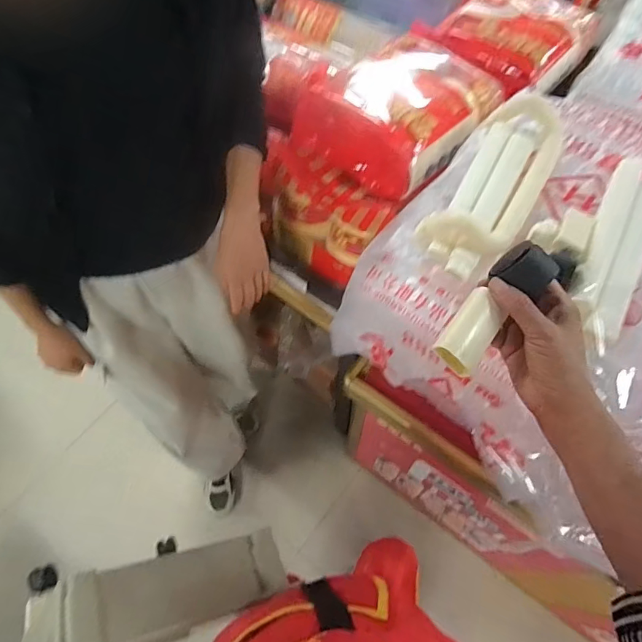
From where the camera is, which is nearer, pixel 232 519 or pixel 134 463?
pixel 232 519

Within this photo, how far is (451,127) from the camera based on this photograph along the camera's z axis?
2.313ft

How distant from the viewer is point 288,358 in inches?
41.24

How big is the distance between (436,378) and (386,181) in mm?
333

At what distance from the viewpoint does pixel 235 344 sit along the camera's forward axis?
105.6 cm

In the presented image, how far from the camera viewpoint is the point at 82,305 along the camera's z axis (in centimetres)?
73.0

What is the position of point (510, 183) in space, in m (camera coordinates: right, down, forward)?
(0.260, -0.188, 0.629)

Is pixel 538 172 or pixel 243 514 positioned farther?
pixel 243 514

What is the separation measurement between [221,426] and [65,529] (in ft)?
2.819

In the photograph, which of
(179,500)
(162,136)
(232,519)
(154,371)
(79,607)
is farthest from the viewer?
(179,500)

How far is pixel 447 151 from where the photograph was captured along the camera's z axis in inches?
28.46

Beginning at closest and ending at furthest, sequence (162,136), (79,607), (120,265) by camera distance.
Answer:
(79,607)
(162,136)
(120,265)

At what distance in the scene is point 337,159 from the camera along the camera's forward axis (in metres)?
0.771

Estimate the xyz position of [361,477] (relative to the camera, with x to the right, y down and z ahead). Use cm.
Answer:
(13.6, 52.0, 152.9)

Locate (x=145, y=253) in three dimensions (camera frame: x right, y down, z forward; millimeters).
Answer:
(-267, -102, 701)

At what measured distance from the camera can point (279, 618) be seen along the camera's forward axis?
0.462m

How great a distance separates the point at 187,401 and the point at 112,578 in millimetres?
592

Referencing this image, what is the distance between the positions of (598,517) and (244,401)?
1.263m

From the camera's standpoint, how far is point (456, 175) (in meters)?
0.656

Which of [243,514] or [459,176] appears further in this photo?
[243,514]

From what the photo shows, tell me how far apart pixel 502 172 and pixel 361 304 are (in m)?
0.267

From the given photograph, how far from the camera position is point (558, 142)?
25.81 inches

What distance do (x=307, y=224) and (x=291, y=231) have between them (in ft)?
0.123
